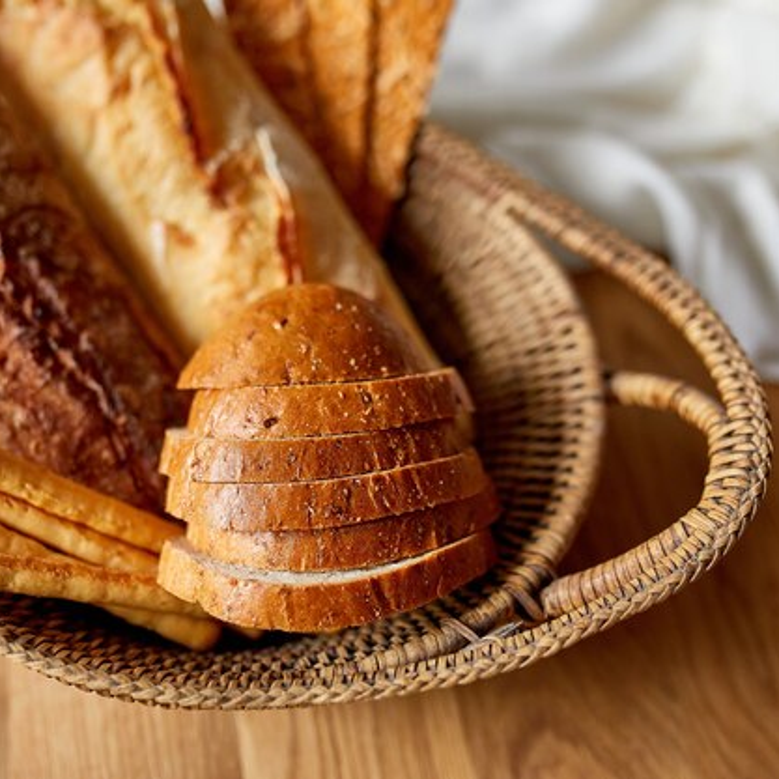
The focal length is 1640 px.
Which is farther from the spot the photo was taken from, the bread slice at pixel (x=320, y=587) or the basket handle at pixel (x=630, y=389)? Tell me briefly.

Probably the basket handle.

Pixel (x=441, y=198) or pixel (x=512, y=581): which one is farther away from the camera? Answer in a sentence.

Pixel (x=441, y=198) is the more distant one.

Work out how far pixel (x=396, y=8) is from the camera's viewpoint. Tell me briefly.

Close to 63.9 centimetres.

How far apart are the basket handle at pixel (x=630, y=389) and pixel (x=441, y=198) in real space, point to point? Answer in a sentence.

I get 13.0 centimetres.

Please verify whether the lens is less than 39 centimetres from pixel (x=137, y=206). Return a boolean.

False

